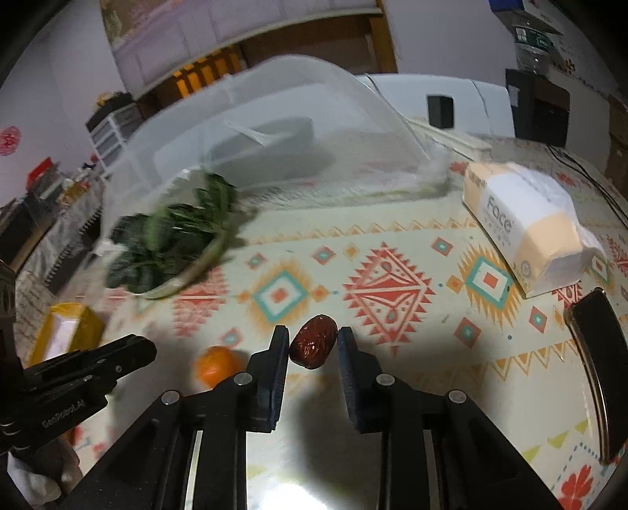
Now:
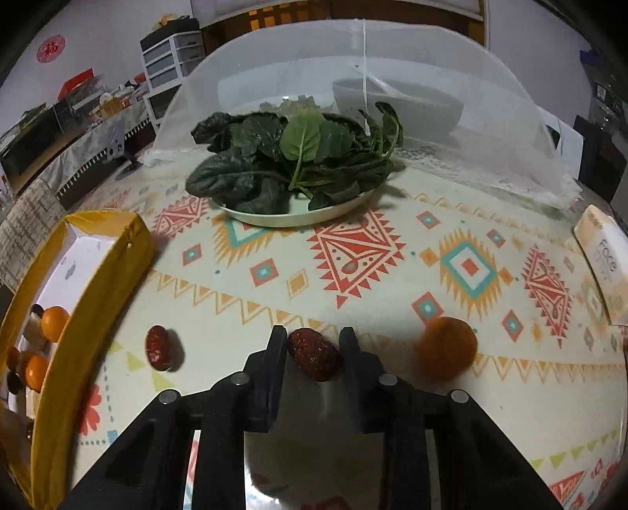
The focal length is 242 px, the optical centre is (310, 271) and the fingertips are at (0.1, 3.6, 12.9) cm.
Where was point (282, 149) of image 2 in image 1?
[146, 245]
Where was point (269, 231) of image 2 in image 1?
[156, 300]
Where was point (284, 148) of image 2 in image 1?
[147, 243]
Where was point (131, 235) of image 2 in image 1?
[85, 320]
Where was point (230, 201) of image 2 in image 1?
[131, 287]
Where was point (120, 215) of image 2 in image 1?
[79, 306]
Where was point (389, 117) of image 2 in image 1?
[215, 185]
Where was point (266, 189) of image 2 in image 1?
[145, 274]
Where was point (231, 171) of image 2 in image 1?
[124, 268]
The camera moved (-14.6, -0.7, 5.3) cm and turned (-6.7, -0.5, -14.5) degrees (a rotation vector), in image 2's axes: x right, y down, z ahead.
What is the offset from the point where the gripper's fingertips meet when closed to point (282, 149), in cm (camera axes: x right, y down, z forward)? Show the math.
In image 1: (146, 245)
Lens distortion: too large to triangulate
Estimated depth ≈ 16.9 cm
Right of the camera ≈ -2.1 cm
Down from the camera ≈ -9.4 cm
From the fingertips = (right, down, depth) - fingertips = (-2.1, -9.4, 16.9) - (0.1, 3.6, 12.9) = (-2.2, -13.0, 4.0) cm
Would the fingertips close on that exact spot? no
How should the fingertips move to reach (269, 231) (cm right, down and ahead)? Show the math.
In image 1: (156, 300)
Lens distortion: too large to triangulate
Estimated depth ≈ 19.1 cm
Right of the camera = (x - centre x) * depth / focal length = (269 - 310) * 19.1 / 242 = -3.2 cm
Down from the camera = (y - centre y) * depth / focal length = (231 - 271) * 19.1 / 242 = -3.2 cm
From the fingertips = (right, down, depth) - fingertips = (-3.2, -3.2, 19.1) - (0.1, 3.6, 12.9) = (-3.3, -6.8, 6.2) cm
Would the fingertips close on that exact spot? no
